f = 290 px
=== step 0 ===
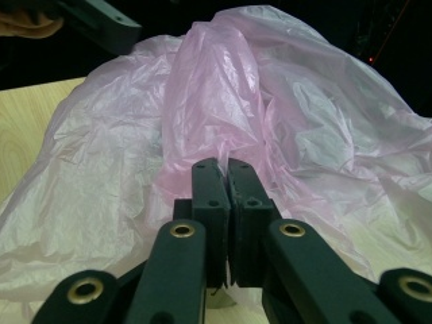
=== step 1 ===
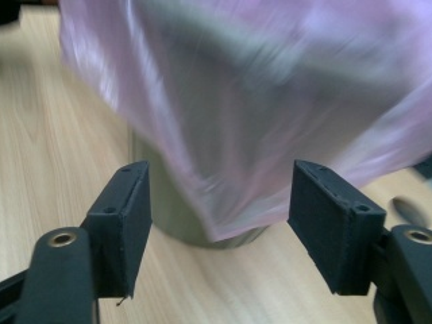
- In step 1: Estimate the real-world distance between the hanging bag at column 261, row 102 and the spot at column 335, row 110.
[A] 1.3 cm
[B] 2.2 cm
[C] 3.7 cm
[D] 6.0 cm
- C
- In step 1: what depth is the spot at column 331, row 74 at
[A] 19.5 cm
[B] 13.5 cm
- B
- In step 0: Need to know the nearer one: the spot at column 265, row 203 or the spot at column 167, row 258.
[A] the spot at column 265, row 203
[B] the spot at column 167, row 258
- B
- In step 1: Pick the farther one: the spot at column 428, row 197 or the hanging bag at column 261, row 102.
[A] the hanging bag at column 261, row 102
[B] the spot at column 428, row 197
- B
